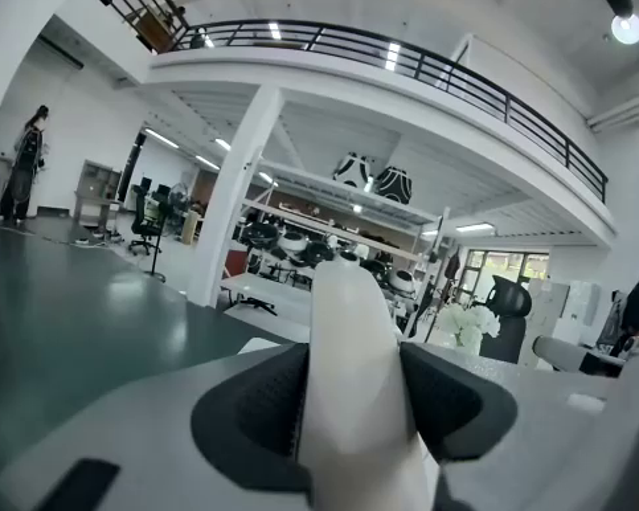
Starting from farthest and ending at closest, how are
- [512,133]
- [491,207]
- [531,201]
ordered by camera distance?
[491,207] > [531,201] > [512,133]

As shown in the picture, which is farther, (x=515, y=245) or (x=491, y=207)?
(x=515, y=245)

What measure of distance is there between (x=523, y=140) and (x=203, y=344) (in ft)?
11.610

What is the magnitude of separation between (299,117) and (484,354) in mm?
3265

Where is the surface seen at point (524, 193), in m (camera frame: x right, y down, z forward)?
(2.653, -0.789, 1.709)

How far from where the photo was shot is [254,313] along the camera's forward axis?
8.504 ft

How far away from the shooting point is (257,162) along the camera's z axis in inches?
72.24

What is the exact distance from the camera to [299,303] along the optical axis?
209.1 centimetres

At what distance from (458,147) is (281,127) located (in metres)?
2.669

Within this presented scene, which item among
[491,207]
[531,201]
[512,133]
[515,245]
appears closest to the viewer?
[512,133]

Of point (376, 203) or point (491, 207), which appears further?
point (491, 207)

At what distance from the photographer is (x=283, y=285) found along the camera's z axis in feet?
8.195

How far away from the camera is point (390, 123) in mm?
1629

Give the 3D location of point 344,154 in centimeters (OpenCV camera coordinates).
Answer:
(40.2, -178.7, 324.1)

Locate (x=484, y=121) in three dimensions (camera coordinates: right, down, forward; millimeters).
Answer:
(1577, -1330, 1290)

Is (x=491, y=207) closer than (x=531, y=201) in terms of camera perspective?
No

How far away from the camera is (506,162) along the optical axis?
1365mm

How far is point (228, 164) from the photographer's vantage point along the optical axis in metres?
1.773

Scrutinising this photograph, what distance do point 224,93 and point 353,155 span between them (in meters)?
2.370

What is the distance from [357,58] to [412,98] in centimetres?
95.8

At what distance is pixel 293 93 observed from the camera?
1.698 m

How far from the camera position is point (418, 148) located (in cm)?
218.4

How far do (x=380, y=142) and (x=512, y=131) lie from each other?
1676 mm
